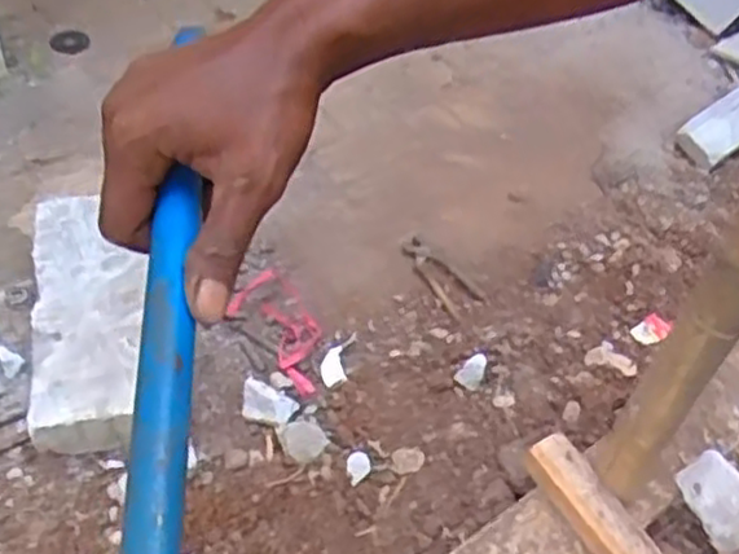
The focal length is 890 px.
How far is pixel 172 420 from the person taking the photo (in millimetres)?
350

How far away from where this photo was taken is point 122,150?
15.53 inches

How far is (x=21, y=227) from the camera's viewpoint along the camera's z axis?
1.431 meters

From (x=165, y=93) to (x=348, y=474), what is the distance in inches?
33.44

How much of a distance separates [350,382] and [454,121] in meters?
0.620

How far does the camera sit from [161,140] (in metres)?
0.393

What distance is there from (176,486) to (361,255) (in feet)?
3.706

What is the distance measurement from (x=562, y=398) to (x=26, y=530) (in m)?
0.719

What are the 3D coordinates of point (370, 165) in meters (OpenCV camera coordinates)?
(0.003, -0.202, 1.604)

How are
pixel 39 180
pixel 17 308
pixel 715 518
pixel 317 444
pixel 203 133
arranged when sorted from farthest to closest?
pixel 39 180
pixel 17 308
pixel 317 444
pixel 715 518
pixel 203 133

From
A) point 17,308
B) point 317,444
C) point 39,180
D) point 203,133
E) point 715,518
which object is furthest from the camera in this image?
point 39,180

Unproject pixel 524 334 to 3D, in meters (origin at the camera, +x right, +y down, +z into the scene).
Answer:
(0.235, 0.087, 1.333)

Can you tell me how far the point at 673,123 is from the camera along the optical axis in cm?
170.0

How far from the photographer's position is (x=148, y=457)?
1.103 feet

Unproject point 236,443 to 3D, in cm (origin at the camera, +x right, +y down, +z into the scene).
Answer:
(-18.2, 22.8, 122.4)

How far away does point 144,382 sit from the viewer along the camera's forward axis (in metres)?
0.356

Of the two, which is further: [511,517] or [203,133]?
[511,517]

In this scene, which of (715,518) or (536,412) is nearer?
(715,518)

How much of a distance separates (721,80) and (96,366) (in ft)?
4.303

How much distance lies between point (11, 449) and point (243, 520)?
34.0 cm

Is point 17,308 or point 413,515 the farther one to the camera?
point 17,308

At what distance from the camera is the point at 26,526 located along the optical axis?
3.704ft

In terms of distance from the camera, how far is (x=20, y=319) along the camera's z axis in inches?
53.34
